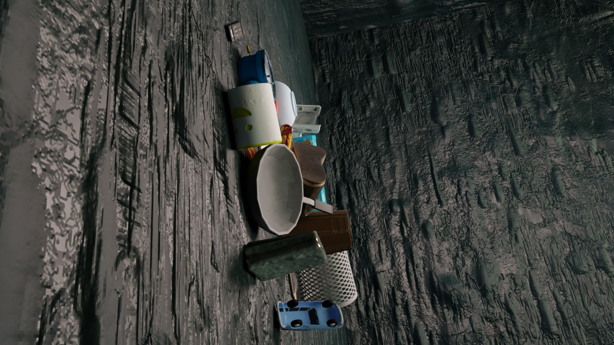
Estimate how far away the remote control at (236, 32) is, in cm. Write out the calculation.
Edge pixels: (233, 23), (237, 39)
Real span across the view ≈ 3.5 cm
Apparent span = √((237 − 233)² + (39 − 23)²) = 16 px
Focal length ≈ 440 px
Depth = focal length × real span / apparent span = 440 × 3.5 / 16 = 96.2 cm
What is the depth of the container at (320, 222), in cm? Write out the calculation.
Edge pixels: (288, 234), (351, 234)
Real span across the view ≈ 15.9 cm
Apparent span = 351 − 288 = 63 px
Depth = focal length × real span / apparent span = 440 × 15.9 / 63 = 111.0 cm
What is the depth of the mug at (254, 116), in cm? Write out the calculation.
Edge pixels: (248, 84), (259, 146)
Real span across the view ≈ 11.2 cm
Apparent span = √((259 − 248)² + (146 − 84)²) = 63 px
Depth = focal length × real span / apparent span = 440 × 11.2 / 63 = 78.2 cm
